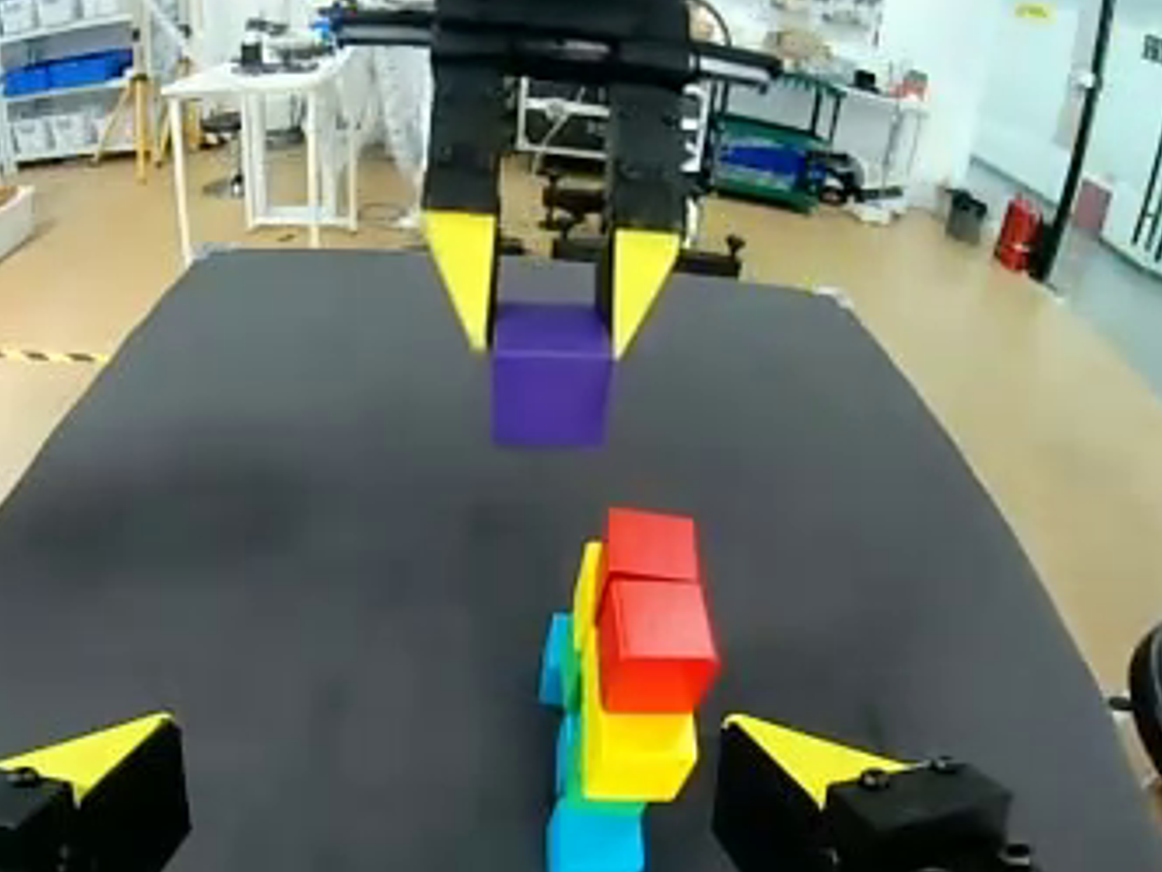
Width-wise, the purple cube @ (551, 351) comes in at 3.0 centimeters.
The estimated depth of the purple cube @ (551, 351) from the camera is 18.5 centimeters.
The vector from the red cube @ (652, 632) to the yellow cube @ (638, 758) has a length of 4.0 centimeters.
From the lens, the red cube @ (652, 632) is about 20.7 centimeters away.
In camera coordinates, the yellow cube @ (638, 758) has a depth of 20.8 centimeters.
